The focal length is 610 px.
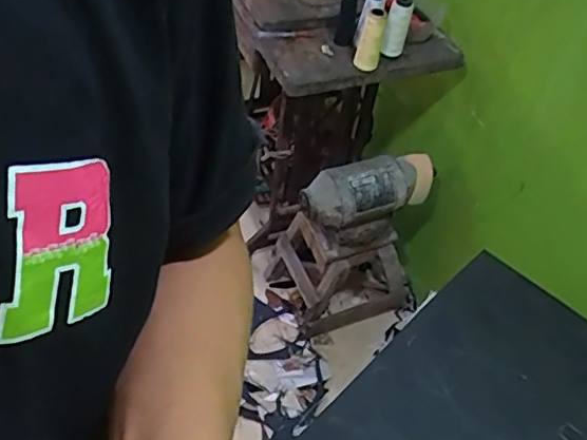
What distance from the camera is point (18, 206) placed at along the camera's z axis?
19.6 cm

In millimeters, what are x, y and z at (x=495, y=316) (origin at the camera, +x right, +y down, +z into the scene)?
(259, 123, 780)

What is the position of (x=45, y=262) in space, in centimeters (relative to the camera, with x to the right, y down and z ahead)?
(-8.7, 1.5, 21.1)

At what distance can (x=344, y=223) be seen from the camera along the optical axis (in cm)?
125.5

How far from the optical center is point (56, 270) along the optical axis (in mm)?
217

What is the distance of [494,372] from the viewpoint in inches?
28.44

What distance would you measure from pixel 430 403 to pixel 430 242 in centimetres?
92.4

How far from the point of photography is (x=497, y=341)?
75.8 cm

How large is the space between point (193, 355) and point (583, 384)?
598 mm

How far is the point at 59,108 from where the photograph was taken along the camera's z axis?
20.2 cm

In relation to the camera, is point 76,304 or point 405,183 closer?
point 76,304

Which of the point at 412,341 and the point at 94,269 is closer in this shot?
the point at 94,269

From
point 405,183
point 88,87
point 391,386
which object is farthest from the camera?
point 405,183

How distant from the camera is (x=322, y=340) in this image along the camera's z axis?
60.35 inches

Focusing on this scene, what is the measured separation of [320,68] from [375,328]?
735mm

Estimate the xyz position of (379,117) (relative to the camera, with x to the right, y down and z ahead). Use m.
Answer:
(0.237, -0.281, 1.663)

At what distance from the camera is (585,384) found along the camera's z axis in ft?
2.32

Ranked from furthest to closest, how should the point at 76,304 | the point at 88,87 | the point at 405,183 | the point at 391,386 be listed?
1. the point at 405,183
2. the point at 391,386
3. the point at 76,304
4. the point at 88,87

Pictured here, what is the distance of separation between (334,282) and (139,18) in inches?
48.41

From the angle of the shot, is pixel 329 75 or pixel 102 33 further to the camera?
pixel 329 75

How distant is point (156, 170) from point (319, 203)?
39.12 inches

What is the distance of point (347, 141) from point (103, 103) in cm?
139.0

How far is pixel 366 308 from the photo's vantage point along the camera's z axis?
1.64 meters
